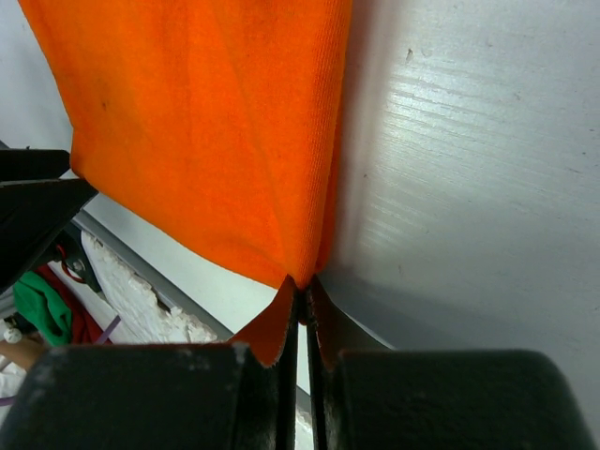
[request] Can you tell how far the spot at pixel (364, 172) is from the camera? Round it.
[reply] 11 cm.
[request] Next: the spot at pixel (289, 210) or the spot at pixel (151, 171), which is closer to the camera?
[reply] The spot at pixel (289, 210).
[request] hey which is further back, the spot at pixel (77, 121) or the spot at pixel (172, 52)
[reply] The spot at pixel (77, 121).
